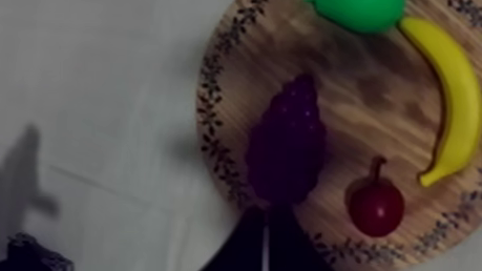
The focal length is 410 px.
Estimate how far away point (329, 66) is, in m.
0.353
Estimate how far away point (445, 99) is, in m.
0.334
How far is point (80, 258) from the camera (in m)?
0.407
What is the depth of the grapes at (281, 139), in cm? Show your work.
Actual size ~ 6.1 cm
Opposite edges: (249, 139), (325, 139)
Apparent size = 325 - 249 = 76 px
Distance = focal length * actual size / apparent size = 410 * 6.1 / 76 = 32.9 cm
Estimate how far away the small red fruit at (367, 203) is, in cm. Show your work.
Actual size ~ 4.4 cm
Opposite edges: (349, 213), (397, 189)
Apparent size = sqrt((397 - 349)**2 + (213 - 189)**2) = 54 px
Distance = focal length * actual size / apparent size = 410 * 4.4 / 54 = 33.4 cm
